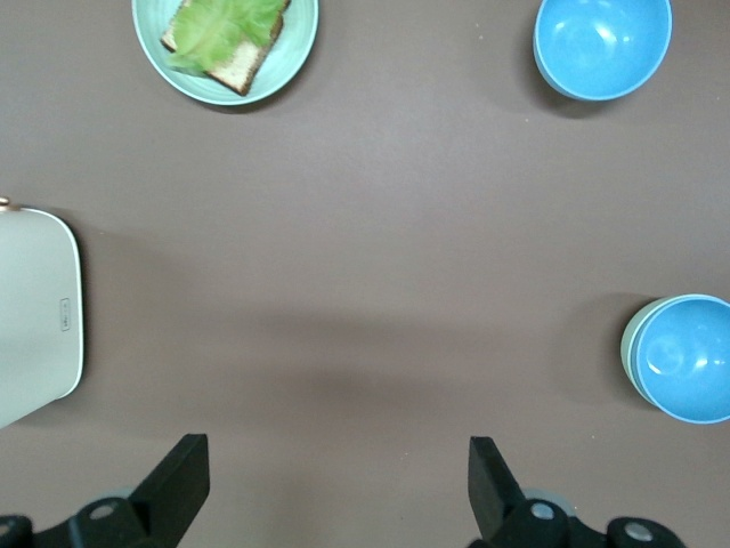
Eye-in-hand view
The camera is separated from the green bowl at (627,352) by 19.6 in.
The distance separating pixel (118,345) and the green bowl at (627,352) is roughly 24.0 in.
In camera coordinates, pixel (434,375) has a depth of 21.6 in.
